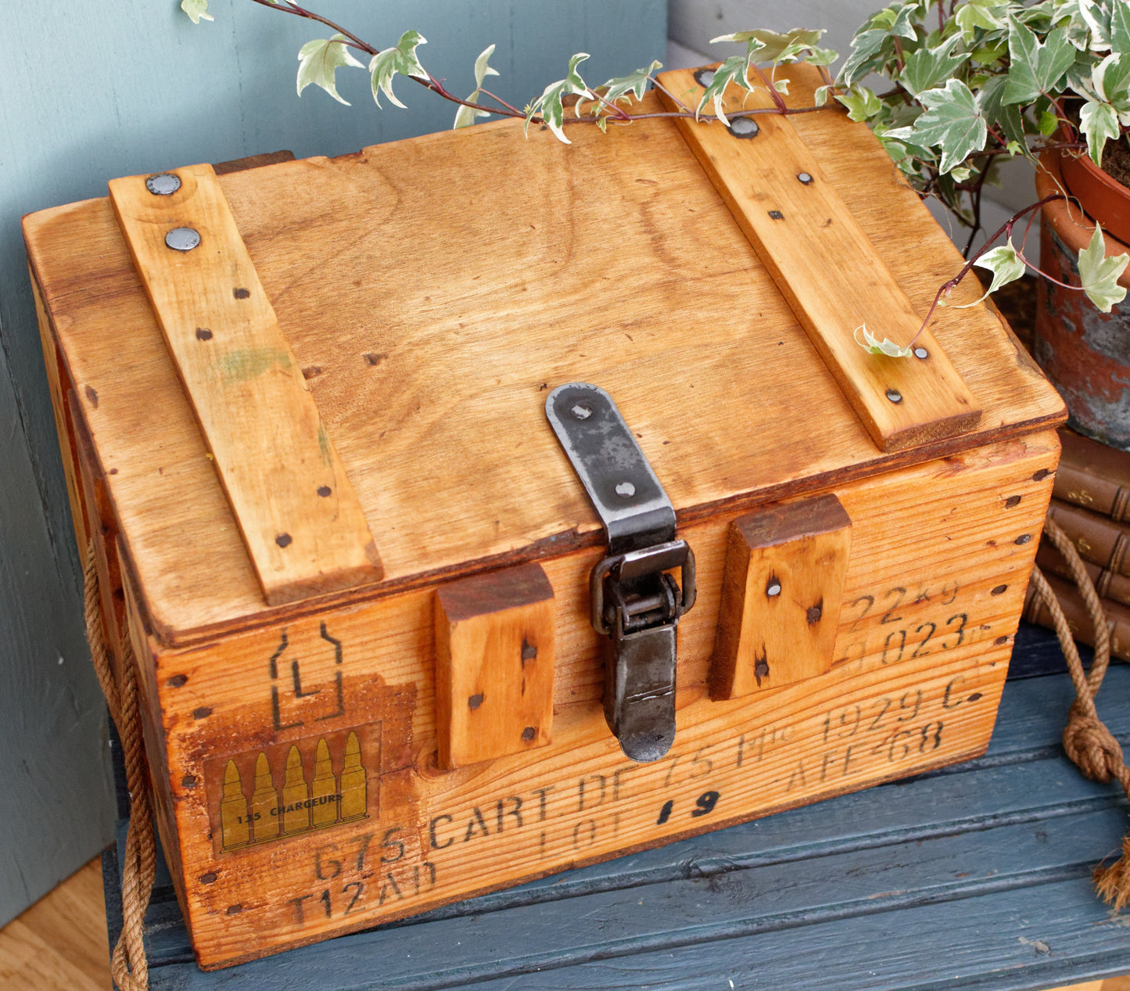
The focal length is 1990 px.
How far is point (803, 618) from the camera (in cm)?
86.9
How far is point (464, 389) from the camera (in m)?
0.860
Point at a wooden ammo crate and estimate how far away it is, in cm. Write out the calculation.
Location: (476, 541)
Edges: (80, 541), (1061, 414)
Apparent span = √((1061 − 80)² + (541 − 414)²) = 989 px
Real span ≈ 43.7 cm
Distance from the camera = focal length × real span / apparent span = 1990 × 43.7 / 989 = 87.9 cm
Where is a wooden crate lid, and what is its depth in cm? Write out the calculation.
Location: (492, 335)
Edges: (80, 391), (974, 296)
Apparent span = √((974 − 80)² + (391 − 296)²) = 899 px
Real span ≈ 39.8 cm
Distance from the camera = focal length × real span / apparent span = 1990 × 39.8 / 899 = 88.1 cm
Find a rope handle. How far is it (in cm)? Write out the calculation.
Location: (134, 781)
Edges: (91, 543), (145, 988)
Apparent span = √((145 − 91)² + (988 − 543)²) = 448 px
Real span ≈ 20.5 cm
Distance from the camera = focal length × real span / apparent span = 1990 × 20.5 / 448 = 91.1 cm
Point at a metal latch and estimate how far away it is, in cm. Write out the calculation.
Location: (627, 569)
Edges: (593, 385), (661, 755)
Apparent span = √((661 − 593)² + (755 − 385)²) = 376 px
Real span ≈ 15.8 cm
Distance from the camera = focal length × real span / apparent span = 1990 × 15.8 / 376 = 83.6 cm
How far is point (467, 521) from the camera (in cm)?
81.7
